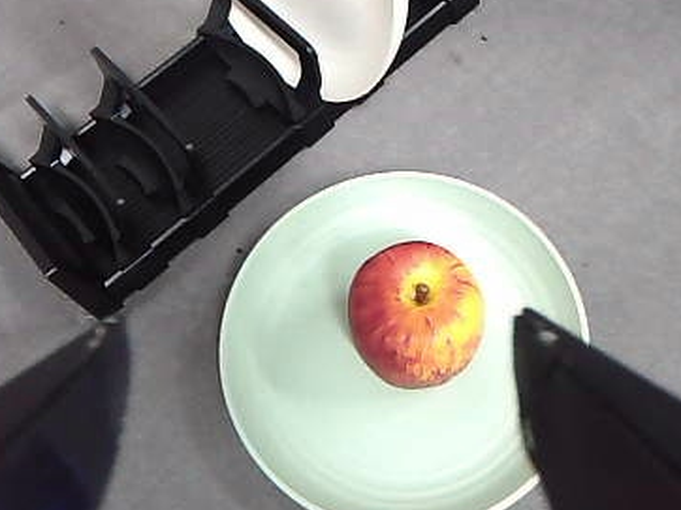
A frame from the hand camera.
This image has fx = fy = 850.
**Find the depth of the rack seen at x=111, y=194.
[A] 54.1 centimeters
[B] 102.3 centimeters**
[A]

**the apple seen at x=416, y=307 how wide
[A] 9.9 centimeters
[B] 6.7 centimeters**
[B]

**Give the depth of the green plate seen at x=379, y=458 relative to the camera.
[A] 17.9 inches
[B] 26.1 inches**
[A]

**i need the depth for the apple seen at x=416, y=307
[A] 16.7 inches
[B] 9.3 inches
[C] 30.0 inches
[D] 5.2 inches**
[A]

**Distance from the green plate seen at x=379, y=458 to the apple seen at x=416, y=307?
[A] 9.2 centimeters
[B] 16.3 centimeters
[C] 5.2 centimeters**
[A]

